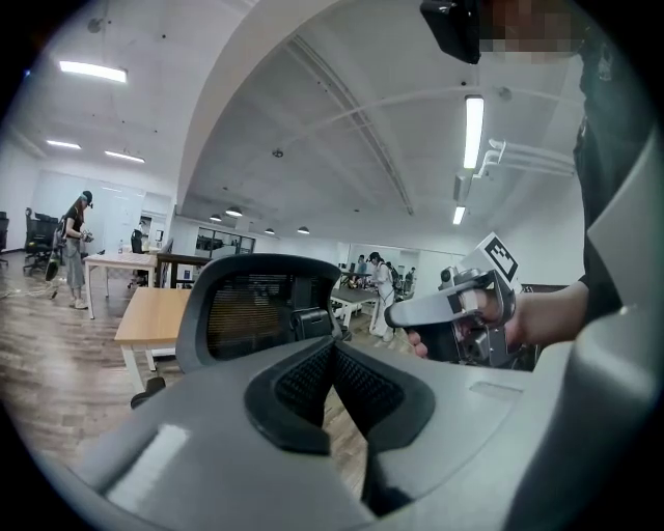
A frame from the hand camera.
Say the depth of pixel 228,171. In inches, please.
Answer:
About 144.8 in.
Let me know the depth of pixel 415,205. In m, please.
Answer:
About 4.534 m.
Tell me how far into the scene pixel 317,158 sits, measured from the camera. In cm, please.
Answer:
About 314.7 cm.
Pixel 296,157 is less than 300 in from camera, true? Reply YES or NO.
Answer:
YES.
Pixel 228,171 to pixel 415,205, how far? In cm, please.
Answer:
About 578.9 cm.
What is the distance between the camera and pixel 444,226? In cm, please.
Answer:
About 465.9 cm.
